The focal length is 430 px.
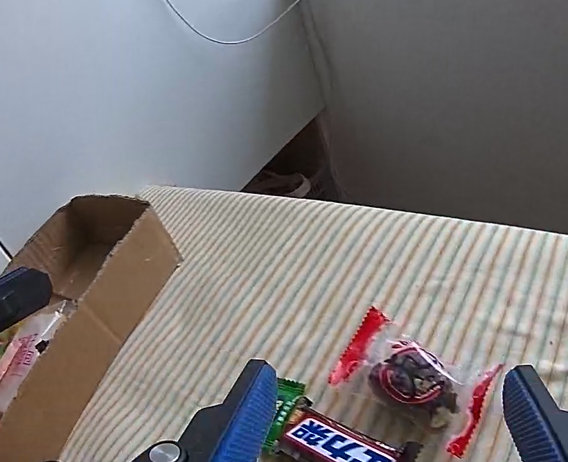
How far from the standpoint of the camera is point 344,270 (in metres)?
0.303

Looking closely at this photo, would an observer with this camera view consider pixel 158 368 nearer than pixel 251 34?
Yes

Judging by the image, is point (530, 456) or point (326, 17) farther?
point (326, 17)

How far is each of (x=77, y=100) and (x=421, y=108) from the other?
552 mm

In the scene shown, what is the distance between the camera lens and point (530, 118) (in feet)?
1.913

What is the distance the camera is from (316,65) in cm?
78.6

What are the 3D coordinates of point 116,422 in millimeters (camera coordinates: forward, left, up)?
(269, 127, -131)

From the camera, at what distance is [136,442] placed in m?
0.251

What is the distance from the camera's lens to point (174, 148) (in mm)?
589

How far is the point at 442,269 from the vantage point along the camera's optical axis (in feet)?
0.888

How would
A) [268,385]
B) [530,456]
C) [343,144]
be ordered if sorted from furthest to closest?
[343,144], [268,385], [530,456]

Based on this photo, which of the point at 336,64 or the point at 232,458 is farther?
the point at 336,64

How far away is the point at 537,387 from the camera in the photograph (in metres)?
0.083

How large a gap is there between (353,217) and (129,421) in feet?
0.762

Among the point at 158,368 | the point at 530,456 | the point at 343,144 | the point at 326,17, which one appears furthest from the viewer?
the point at 343,144

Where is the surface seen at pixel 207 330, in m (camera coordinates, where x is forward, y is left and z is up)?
(0.307, 0.058, -0.072)

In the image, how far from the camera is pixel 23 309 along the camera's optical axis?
170 millimetres

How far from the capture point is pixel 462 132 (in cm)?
68.2

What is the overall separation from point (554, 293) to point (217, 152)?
1.747 feet

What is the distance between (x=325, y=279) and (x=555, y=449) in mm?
241

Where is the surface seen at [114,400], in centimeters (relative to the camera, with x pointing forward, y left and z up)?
(28.6, 13.3, -12.1)

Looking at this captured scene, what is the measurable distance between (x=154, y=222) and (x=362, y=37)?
52.6 centimetres

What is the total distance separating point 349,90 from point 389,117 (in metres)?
0.094
